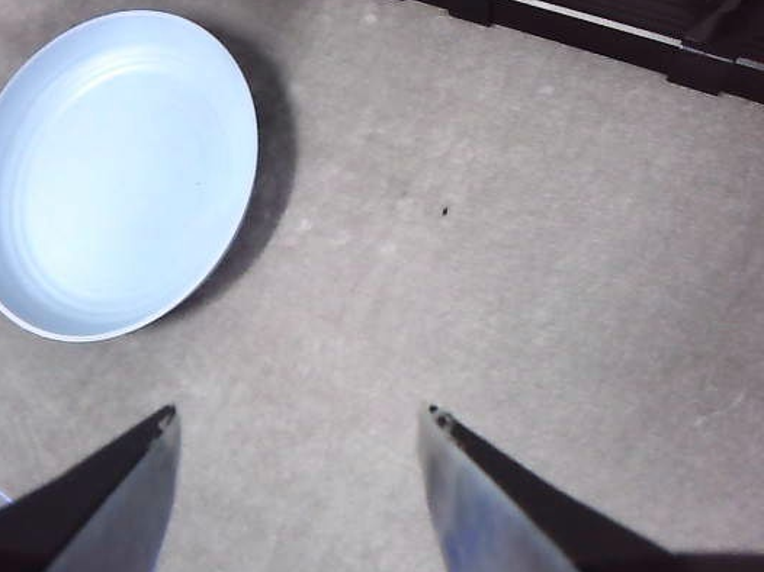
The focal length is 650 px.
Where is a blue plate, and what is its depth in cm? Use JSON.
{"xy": [112, 173], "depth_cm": 40.6}
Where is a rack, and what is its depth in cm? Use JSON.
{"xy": [590, 9], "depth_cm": 31.5}
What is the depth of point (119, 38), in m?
0.406
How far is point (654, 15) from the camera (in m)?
0.309
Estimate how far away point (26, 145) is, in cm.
42.3
